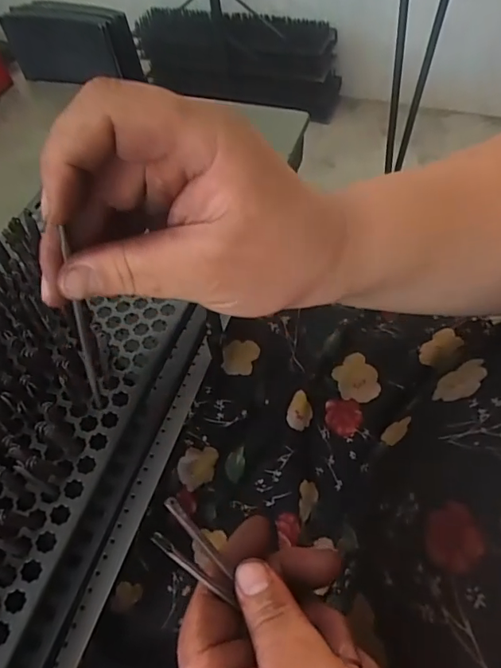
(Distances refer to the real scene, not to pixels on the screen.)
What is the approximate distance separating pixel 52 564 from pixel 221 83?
151.1 centimetres

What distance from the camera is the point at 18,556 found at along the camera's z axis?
0.21 meters

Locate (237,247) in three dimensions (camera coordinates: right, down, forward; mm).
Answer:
(-5, -31, 178)

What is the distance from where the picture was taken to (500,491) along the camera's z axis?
23.0 centimetres

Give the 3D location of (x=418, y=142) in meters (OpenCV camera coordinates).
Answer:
(0.465, -0.530, 1.370)

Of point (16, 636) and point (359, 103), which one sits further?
point (359, 103)

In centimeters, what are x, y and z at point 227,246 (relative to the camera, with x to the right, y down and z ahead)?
(-0.8, -3.1, 17.7)

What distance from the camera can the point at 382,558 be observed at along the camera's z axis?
258 millimetres

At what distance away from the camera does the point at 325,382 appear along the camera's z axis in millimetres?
368

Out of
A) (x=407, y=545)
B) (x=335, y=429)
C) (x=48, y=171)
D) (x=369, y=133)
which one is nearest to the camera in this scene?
(x=48, y=171)

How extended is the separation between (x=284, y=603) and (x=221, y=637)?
0.03 meters

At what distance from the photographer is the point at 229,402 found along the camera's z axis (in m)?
0.39

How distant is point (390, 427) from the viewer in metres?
0.33

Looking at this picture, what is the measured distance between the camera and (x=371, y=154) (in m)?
1.42

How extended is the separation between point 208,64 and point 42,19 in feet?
3.08

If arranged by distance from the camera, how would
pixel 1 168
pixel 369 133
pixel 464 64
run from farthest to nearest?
1. pixel 369 133
2. pixel 464 64
3. pixel 1 168

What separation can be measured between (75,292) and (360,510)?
217 millimetres

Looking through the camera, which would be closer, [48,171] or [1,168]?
[48,171]

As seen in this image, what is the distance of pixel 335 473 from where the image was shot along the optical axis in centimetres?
34.7

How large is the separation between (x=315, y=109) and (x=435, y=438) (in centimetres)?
138.5

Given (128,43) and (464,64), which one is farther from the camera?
(464,64)

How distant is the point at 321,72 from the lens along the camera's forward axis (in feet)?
4.37

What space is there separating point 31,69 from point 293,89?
3.156ft
